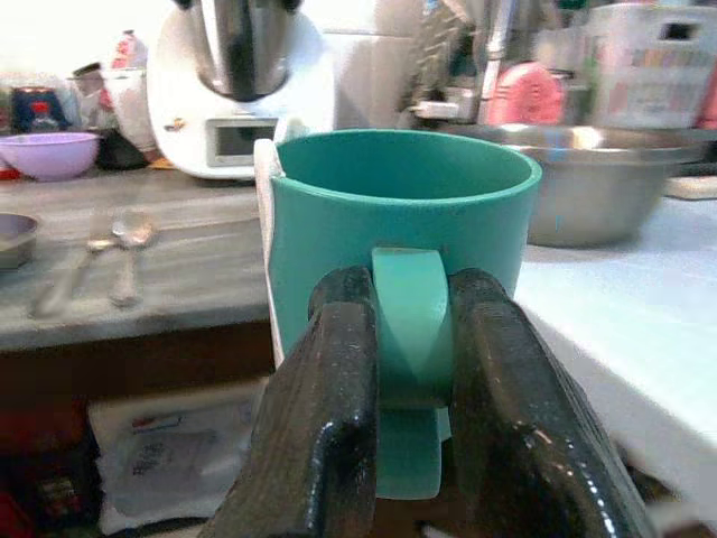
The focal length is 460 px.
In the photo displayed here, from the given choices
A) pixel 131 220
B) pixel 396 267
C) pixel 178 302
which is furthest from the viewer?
pixel 131 220

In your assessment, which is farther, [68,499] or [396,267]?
[68,499]

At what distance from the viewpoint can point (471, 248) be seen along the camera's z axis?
0.339ft

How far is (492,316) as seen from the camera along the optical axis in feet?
0.24

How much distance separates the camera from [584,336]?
11.28 inches

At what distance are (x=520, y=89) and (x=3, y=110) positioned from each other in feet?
2.93

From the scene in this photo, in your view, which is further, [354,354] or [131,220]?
[131,220]

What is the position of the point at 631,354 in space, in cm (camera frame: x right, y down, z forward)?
(15.9, 5.4, 26.6)

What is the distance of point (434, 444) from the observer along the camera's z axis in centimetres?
9.0

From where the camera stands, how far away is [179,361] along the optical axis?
363 mm

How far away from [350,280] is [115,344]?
1.040ft

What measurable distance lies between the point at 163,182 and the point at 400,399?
0.79 m

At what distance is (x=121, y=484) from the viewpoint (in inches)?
30.15

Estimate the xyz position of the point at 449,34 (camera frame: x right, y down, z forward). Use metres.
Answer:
(0.161, -0.411, 0.818)

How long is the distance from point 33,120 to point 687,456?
1022mm

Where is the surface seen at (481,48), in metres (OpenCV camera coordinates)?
(0.187, -0.330, 0.701)

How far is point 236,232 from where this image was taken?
512 millimetres

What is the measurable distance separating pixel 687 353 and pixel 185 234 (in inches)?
18.28

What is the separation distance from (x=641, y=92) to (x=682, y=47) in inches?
3.38

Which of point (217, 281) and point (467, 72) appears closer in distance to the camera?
point (217, 281)

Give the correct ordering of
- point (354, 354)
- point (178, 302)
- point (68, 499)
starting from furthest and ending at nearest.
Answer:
point (68, 499), point (178, 302), point (354, 354)

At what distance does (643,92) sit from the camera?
0.76m

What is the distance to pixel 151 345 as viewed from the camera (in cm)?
35.0
